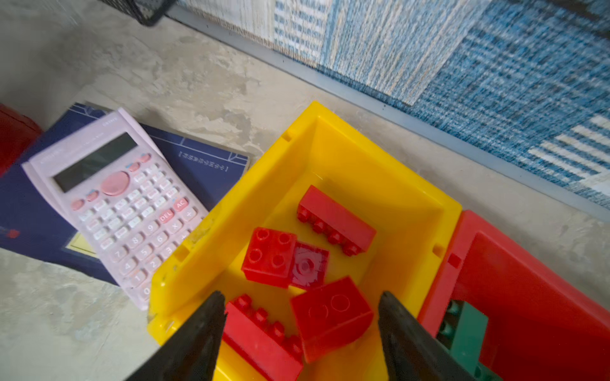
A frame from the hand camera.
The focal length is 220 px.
* **Image-frame vertical shift to point the fingers at the yellow bin at 320,154:** up
* **the green brick at 460,335 lateral side vs the fingertips:** right
* **distance from fingertips to the calculator at 105,176:** 188 millimeters
* **lateral correction for the yellow bin at 320,154:** right
